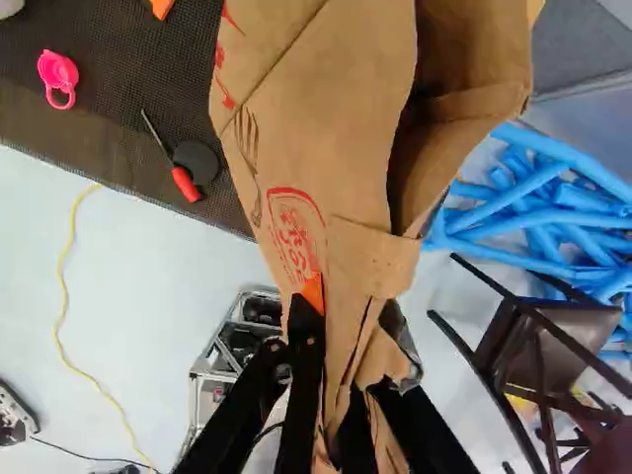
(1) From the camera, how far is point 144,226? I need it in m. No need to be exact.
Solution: Somewhere near 1.12m.
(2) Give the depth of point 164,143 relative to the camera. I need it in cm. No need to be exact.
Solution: The camera is 41cm from point 164,143.
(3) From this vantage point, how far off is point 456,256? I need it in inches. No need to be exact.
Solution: Maybe 46in.
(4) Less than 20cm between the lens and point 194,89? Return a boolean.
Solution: False
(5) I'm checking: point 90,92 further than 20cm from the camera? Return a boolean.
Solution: True
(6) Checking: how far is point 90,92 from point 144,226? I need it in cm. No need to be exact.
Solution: About 89cm, straight-line.
